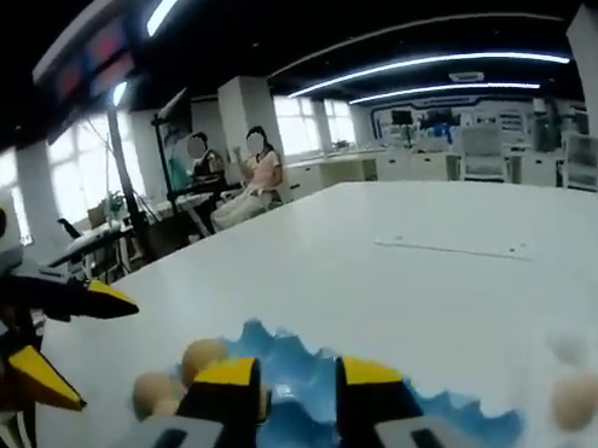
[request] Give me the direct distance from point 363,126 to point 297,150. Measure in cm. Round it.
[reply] 177 centimetres.
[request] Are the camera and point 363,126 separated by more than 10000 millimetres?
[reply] Nope.
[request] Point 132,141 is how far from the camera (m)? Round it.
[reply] 3.62 metres.
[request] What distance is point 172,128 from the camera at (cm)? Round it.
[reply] 161 centimetres.
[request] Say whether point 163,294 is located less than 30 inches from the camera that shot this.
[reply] Yep.
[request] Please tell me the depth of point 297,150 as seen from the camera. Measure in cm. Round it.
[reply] 558 centimetres.
